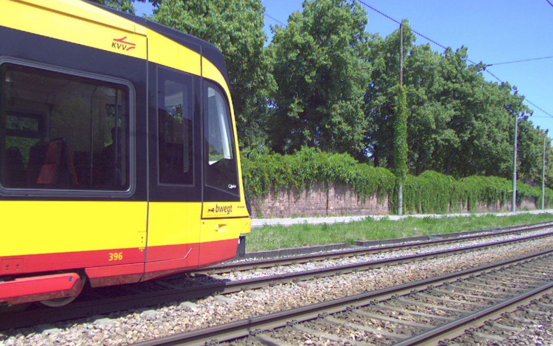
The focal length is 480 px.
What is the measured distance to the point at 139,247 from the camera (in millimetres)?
5289

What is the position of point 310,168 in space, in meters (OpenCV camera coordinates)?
(1.71, -0.21, 25.74)

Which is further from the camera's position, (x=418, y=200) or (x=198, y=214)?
(x=418, y=200)

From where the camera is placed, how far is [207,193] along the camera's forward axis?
6208mm

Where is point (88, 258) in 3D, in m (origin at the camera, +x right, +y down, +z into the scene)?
(-1.99, 0.86, 4.78)

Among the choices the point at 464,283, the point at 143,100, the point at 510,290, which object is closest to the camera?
the point at 143,100

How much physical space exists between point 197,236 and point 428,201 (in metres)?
33.6

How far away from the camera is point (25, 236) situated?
14.1 feet

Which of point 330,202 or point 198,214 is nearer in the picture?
point 198,214

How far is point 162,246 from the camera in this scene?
18.1 feet

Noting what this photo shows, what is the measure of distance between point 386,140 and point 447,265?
3250 cm

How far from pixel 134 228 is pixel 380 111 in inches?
1507

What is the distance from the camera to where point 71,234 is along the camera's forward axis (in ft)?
15.3

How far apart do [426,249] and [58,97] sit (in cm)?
1156

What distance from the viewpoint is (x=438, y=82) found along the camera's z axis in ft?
144

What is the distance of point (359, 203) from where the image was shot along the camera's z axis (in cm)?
3038

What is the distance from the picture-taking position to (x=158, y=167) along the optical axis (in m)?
5.46

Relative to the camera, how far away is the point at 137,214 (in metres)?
5.27

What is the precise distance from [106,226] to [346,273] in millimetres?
5406

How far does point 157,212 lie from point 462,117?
159 feet

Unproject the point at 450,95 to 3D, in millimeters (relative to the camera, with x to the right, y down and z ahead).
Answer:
(16992, -7331, 51100)

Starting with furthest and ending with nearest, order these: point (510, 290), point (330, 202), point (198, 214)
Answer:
point (330, 202)
point (510, 290)
point (198, 214)

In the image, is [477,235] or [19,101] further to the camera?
[477,235]
